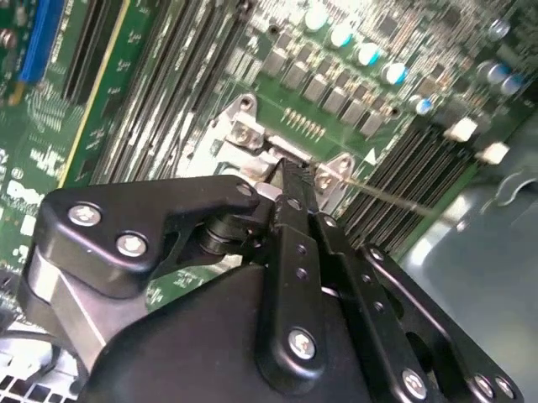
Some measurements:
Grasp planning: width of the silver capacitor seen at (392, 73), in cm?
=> Best guess: 1.1cm.
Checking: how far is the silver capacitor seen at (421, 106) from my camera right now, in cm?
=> 14.8cm from the camera.
